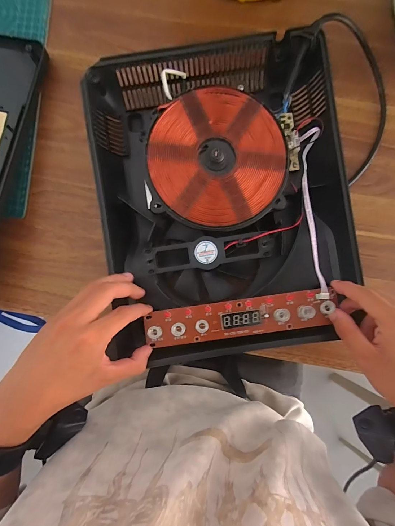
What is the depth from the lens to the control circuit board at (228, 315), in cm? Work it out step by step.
Edge pixels: (145, 331), (336, 305)
Real size across the line of sight ≈ 20.5 cm
Size in pixels = sqrt((336 - 145)^2 + (331 - 305)^2) = 193 px
Focal length ≈ 270 px
Distance = focal length * real size / size in pixels = 270 * 20.5 / 193 = 28.7 cm
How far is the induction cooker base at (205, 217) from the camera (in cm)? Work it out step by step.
Edge pixels: (189, 45), (235, 354)
Real size across the line of sight ≈ 36.1 cm
Size in pixels = sqrt((235 - 189)^2 + (354 - 45)^2) = 312 px
Distance = focal length * real size / size in pixels = 270 * 36.1 / 312 = 31.2 cm
